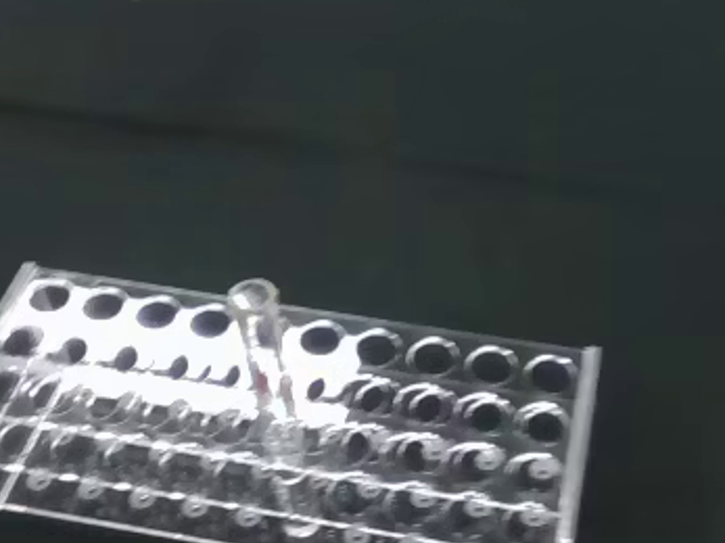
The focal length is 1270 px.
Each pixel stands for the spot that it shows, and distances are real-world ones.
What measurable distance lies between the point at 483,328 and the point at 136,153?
0.759ft

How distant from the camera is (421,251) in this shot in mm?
656

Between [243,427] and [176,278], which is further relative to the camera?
[176,278]

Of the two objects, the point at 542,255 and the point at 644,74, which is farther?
the point at 644,74

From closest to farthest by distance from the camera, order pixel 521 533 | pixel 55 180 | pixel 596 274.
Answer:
pixel 521 533 → pixel 596 274 → pixel 55 180

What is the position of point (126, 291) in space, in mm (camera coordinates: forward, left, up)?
(570, 105, -9)

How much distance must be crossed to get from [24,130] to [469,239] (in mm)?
267

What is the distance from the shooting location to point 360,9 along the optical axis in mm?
808

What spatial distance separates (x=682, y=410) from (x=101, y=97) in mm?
386

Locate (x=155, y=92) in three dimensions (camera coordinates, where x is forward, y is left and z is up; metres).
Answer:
(0.758, 0.121, 0.105)

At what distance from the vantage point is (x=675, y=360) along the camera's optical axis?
1.963 feet

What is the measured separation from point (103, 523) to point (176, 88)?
300 millimetres

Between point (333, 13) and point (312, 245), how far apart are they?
205 mm

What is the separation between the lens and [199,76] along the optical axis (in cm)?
76.7

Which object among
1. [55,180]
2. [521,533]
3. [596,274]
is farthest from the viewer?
[55,180]

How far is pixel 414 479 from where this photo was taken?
0.507m

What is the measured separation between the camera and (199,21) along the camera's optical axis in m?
0.805

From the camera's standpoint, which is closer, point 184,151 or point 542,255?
point 542,255

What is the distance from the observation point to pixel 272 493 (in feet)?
1.765

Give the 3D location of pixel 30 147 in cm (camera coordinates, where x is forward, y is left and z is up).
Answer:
(72.8, 18.6, 7.0)

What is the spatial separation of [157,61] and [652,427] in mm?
383

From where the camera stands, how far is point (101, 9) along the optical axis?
81.8 cm

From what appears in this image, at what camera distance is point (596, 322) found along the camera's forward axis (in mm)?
617
